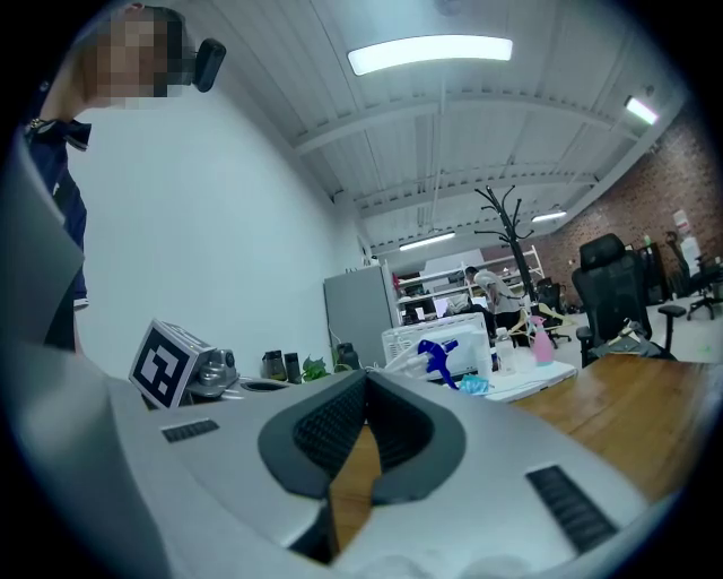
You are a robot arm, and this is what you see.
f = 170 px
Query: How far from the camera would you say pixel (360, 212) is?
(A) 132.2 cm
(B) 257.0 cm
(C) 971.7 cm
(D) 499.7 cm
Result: B
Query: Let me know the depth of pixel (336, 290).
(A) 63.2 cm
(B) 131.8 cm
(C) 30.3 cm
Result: B
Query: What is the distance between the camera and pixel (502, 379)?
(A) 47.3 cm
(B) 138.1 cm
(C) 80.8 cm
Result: A
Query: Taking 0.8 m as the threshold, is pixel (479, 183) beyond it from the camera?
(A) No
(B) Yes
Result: B
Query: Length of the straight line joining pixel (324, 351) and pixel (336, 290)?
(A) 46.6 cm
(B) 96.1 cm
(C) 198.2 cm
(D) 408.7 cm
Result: A
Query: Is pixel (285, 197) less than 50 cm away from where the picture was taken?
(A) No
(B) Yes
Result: A
